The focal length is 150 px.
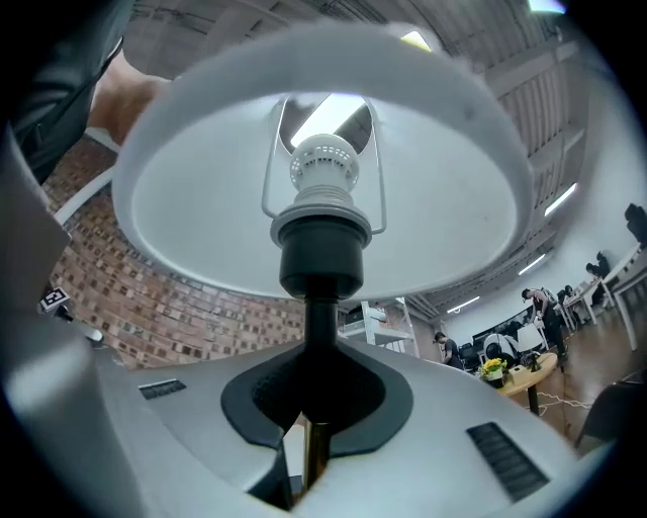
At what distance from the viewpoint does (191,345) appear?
0.720m

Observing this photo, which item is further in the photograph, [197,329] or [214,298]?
[214,298]

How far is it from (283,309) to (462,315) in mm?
5148

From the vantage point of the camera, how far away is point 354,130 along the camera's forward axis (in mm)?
1312

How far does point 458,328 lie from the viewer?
11.291 feet

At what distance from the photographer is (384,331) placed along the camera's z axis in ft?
3.712

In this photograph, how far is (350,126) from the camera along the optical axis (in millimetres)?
1275

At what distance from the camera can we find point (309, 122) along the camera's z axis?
846 mm

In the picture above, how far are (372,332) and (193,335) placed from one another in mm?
1219

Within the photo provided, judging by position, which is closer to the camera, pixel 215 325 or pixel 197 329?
pixel 197 329

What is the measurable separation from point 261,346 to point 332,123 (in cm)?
173.2

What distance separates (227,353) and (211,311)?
0.323 metres

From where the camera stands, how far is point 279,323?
1276 mm

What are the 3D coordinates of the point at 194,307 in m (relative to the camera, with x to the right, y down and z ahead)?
(-0.900, 0.336, 0.853)

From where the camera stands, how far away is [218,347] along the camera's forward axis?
839 mm

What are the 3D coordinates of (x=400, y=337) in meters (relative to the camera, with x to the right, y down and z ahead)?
(0.767, 0.783, 1.333)

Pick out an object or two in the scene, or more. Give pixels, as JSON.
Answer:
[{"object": "shade", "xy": [222, 192]}]
